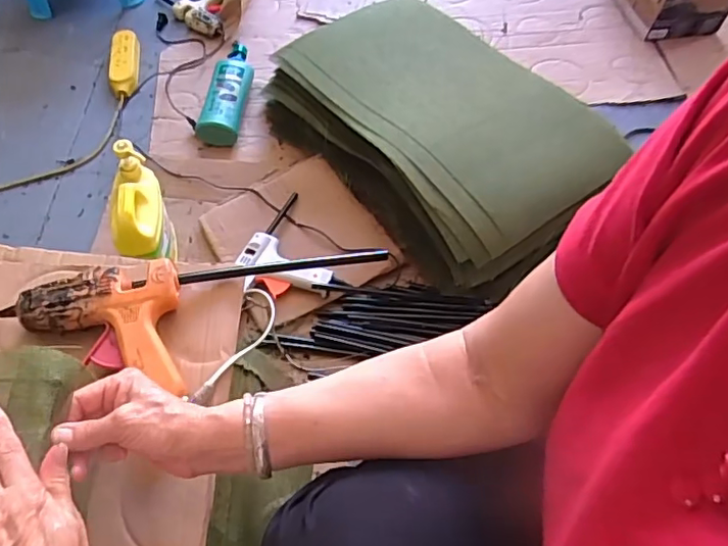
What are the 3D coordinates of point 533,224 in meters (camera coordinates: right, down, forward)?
(0.249, -0.074, 0.917)

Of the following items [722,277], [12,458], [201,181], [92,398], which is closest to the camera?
[722,277]

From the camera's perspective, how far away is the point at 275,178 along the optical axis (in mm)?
1065

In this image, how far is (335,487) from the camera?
40.4 cm

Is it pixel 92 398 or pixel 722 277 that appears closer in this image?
pixel 722 277

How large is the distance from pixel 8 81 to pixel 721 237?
4.560 ft

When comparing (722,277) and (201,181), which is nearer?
(722,277)

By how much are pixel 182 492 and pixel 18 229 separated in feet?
2.46

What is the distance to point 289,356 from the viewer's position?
91.2 centimetres

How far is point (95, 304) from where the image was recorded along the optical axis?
1.756 feet

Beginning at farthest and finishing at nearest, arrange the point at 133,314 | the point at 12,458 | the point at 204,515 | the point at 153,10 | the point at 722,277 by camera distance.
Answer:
the point at 153,10, the point at 133,314, the point at 204,515, the point at 12,458, the point at 722,277

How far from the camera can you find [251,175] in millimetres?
1074

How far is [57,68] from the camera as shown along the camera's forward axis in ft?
4.05

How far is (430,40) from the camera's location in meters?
1.09

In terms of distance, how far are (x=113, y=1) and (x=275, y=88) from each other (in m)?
0.57

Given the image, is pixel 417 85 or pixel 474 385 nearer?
pixel 474 385

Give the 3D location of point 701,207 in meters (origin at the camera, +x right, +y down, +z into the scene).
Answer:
(0.143, -0.028, 0.273)

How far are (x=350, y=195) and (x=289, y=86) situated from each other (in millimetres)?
239

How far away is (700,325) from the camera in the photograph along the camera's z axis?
267 mm

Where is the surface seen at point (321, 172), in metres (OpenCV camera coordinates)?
(-0.083, -0.186, 1.076)

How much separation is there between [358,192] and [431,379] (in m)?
0.66

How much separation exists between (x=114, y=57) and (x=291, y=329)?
760 mm

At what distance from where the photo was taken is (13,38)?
4.150 ft
